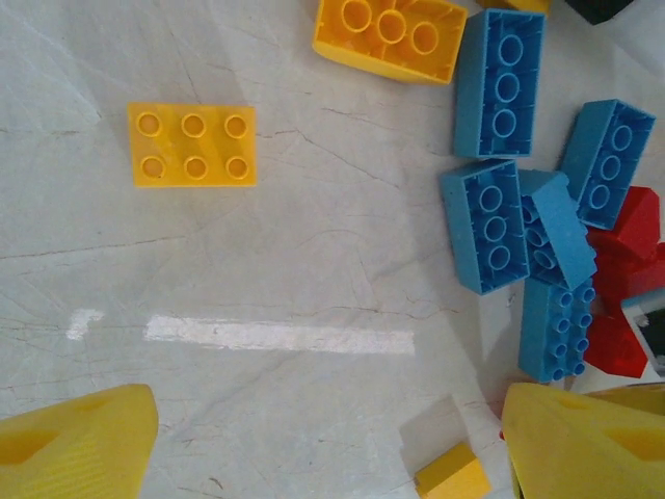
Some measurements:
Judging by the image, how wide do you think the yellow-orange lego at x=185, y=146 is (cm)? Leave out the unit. 3.1
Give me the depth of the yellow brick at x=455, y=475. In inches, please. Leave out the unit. 9.8
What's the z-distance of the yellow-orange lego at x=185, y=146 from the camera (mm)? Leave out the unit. 158
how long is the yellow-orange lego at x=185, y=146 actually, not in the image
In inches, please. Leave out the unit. 1.8
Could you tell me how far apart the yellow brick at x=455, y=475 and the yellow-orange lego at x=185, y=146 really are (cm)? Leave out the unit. 24.2
